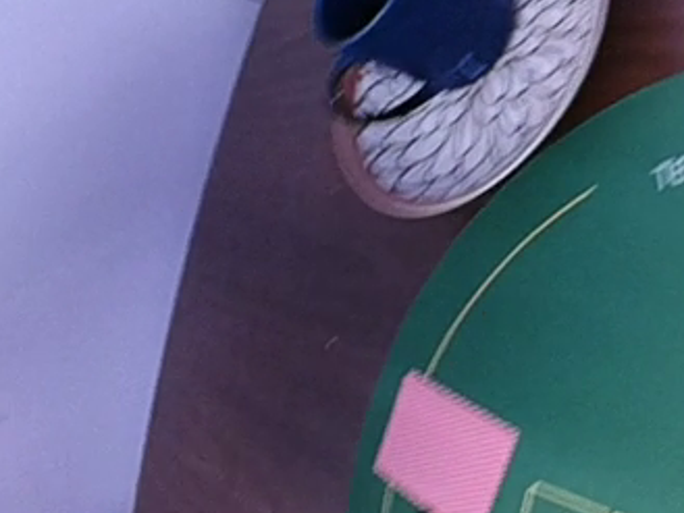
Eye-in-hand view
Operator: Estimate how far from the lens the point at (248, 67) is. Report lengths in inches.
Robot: Depth: 26.9 in.
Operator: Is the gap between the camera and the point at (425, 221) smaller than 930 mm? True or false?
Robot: true
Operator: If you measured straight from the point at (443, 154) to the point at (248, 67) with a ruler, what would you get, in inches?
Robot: Roughly 13.6 in.
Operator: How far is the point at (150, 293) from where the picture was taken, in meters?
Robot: About 0.724 m from the camera.
